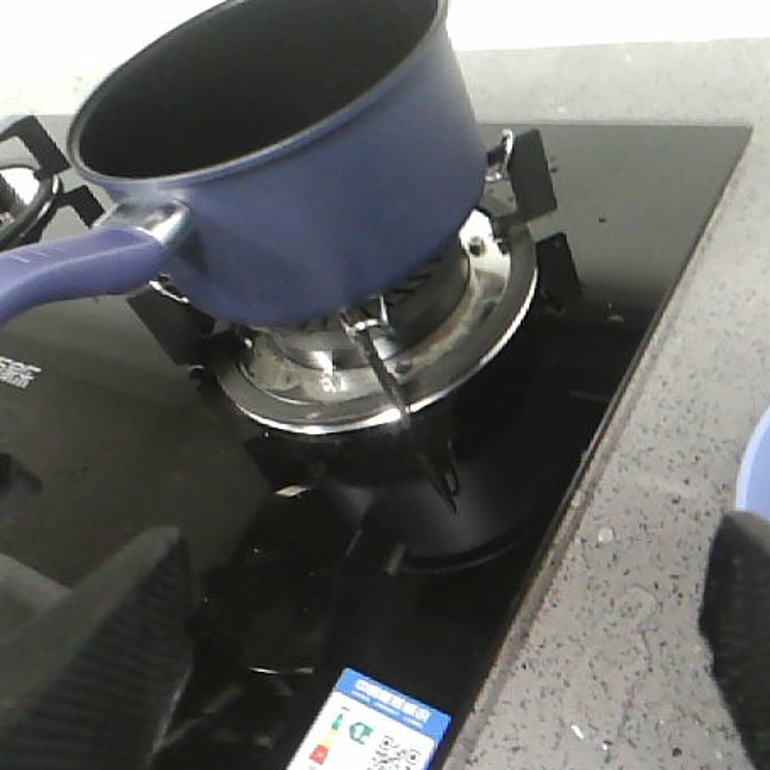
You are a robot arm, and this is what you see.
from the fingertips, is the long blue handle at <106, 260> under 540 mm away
yes

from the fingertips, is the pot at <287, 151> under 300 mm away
yes

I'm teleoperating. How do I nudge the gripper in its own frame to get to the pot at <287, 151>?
left by 55 mm / up by 35 mm / forward by 196 mm

